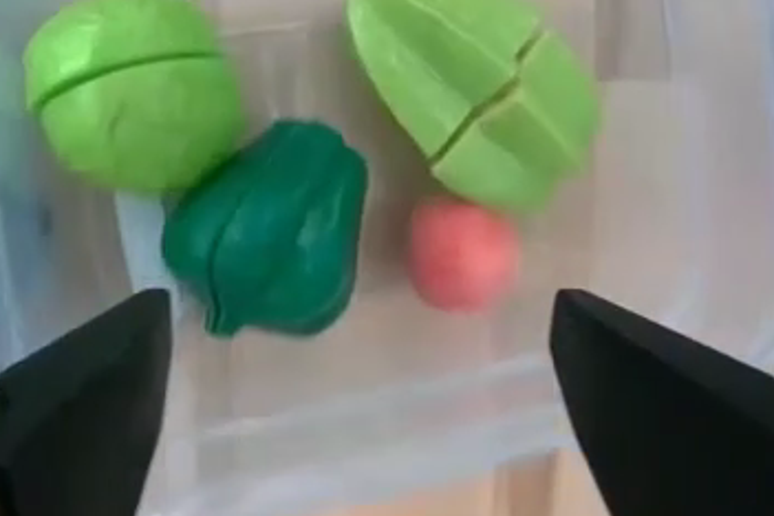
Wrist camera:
Which side edge of the frame is the green toy pepper @ <265, 226> farthest from: right or left? -> right
If the picture were gradually cropped from its right side, which of the watermelon ball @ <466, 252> or the green toy pepper @ <265, 226> would survive longer? -> the green toy pepper
